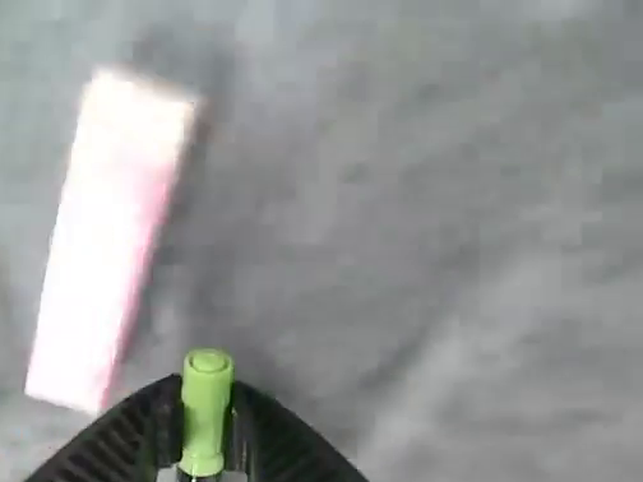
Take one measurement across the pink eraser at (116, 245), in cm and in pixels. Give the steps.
Actual size ~ 1.7 cm
Endpoints: (54, 228), (151, 255)
Size in pixels = sqrt((151 - 54)**2 + (255 - 228)**2) = 101 px
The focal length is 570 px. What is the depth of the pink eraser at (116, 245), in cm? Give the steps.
Distance = focal length * actual size / size in pixels = 570 * 1.7 / 101 = 9.6 cm
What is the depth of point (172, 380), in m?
0.127
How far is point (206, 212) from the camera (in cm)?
11.0
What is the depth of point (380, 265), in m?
0.113
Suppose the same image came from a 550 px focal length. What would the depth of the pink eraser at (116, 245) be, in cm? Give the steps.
Distance = focal length * actual size / size in pixels = 550 * 1.7 / 101 = 9.3 cm
